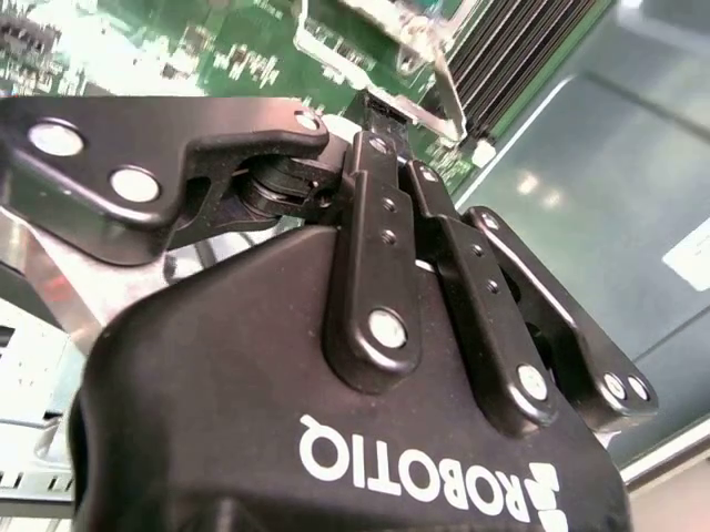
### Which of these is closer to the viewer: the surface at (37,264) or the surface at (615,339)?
The surface at (37,264).

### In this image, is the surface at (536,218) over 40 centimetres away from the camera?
No.

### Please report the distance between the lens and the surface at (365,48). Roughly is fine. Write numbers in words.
Eighteen centimetres.

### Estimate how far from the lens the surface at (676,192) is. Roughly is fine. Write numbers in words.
Fourteen centimetres.

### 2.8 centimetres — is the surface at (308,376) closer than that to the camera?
No.

